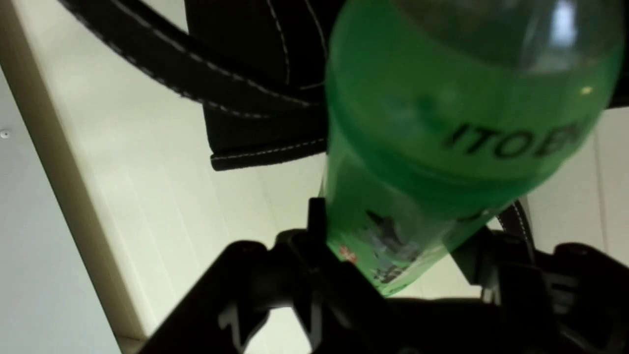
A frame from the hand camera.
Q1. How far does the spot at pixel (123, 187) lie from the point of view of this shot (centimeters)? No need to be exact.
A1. 57 centimetres

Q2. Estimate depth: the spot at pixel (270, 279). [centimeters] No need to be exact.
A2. 11 centimetres

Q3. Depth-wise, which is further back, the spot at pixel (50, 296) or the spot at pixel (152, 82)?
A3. the spot at pixel (50, 296)

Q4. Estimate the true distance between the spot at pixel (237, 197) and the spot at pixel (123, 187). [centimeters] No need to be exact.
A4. 22 centimetres

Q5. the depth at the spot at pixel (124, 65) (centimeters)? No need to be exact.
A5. 49 centimetres

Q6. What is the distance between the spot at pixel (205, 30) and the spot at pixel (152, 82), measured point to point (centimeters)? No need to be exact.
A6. 28 centimetres

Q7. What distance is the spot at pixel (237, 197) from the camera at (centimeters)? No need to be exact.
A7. 48 centimetres

